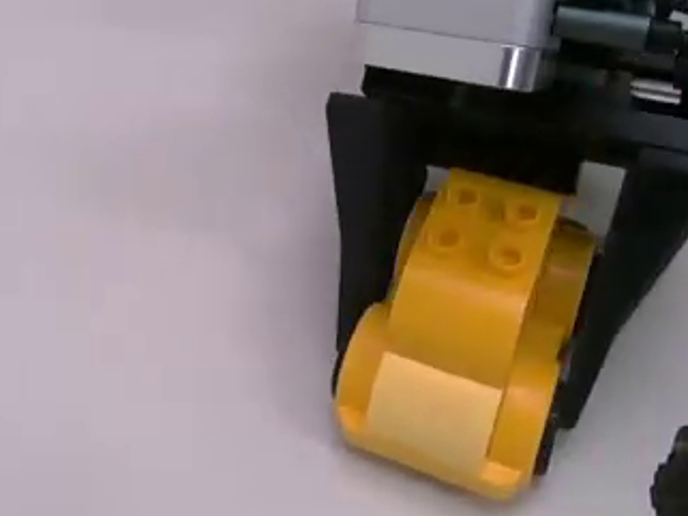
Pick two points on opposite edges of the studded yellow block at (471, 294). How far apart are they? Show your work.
Real size ≈ 8.0 cm
Opposite edges: (423, 472), (502, 182)
Apparent size = √((502 - 423)² + (472 - 182)²) = 301 px
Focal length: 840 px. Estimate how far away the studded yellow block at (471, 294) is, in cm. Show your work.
Depth = focal length · real size / apparent size = 840 · 8.0 / 301 = 22.3 cm
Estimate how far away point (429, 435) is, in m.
0.216
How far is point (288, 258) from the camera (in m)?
0.295
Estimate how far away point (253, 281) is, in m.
0.290
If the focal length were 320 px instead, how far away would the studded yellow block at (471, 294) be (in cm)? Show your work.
Depth = focal length · real size / apparent size = 320 · 8.0 / 301 = 8.5 cm
